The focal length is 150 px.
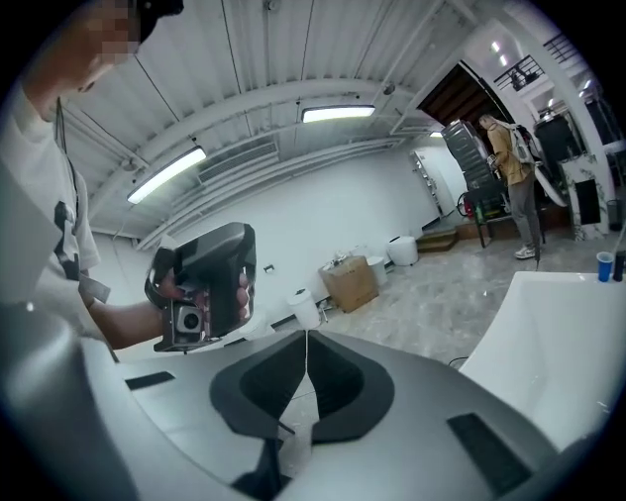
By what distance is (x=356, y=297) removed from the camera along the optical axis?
2035 mm

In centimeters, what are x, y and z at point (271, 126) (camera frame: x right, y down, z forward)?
(-57.7, -181.5, 176.6)

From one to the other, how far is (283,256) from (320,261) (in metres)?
0.69

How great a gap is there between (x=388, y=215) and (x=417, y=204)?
105.9 cm

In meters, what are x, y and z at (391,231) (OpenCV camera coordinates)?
(1.749, -0.433, 3.107)

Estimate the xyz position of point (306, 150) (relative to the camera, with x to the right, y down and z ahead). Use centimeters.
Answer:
(-11.5, -202.6, 268.4)

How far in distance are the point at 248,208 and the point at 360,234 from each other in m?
2.26

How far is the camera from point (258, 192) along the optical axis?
8.698 ft

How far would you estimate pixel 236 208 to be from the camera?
2597 millimetres

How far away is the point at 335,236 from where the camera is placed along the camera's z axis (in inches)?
113.15

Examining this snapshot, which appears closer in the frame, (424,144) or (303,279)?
(303,279)

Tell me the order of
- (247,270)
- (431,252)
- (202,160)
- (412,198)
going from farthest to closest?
(412,198) > (431,252) > (202,160) > (247,270)

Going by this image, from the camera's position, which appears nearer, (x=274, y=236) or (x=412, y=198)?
(x=274, y=236)

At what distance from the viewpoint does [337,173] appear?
2971 millimetres

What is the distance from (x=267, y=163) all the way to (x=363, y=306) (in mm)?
2666

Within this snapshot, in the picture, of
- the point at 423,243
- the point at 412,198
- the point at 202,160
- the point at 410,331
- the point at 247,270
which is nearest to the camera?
the point at 247,270

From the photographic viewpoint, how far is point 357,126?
96.97 inches

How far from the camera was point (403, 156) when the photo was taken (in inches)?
132.50

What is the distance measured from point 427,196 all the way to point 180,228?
19.288ft

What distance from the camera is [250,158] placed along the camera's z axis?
1960 mm

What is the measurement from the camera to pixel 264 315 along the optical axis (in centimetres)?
217.1

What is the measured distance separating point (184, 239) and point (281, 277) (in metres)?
2.12

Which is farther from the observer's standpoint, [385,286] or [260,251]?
[260,251]
